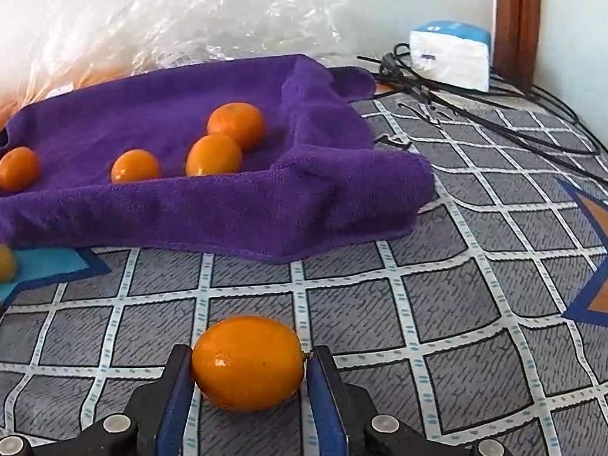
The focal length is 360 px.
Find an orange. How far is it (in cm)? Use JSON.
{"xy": [245, 360], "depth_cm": 10.3}
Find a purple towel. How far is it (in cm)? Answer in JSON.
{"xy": [313, 190], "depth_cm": 15.3}
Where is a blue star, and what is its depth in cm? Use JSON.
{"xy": [43, 267], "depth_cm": 19.6}
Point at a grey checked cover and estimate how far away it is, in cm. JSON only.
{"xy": [447, 320], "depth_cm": 13.0}
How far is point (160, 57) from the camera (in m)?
0.35
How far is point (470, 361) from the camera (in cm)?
11.4
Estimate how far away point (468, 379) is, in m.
0.11
